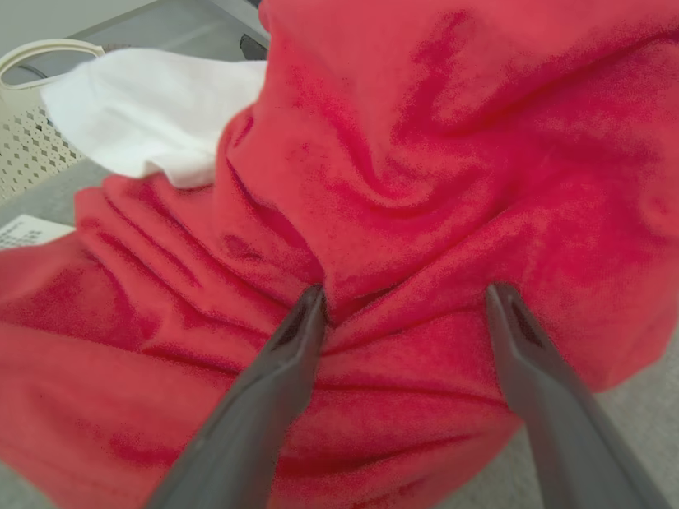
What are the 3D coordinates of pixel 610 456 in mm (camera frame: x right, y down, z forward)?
(42, 32, 54)

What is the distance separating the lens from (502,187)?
0.10 meters

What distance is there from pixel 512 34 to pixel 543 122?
21 mm

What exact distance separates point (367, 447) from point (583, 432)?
5.0 centimetres

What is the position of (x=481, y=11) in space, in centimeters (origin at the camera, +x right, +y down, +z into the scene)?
(3.0, -5.1, 8.2)

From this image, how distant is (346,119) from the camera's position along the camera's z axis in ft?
0.34

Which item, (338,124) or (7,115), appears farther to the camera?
(7,115)

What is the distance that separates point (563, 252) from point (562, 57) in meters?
0.04

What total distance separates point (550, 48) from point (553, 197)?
0.108ft

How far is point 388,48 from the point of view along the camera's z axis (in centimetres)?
9.2

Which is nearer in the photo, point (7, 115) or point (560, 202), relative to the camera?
point (560, 202)

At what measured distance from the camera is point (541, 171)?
0.09 m

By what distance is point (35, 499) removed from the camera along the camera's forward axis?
96mm

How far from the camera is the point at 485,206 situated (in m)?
0.10

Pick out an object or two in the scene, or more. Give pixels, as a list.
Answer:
- printed sheet [16,233]

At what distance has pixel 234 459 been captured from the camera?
0.210ft

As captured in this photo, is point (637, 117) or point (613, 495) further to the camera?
point (637, 117)

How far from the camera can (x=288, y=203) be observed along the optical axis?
0.10 meters
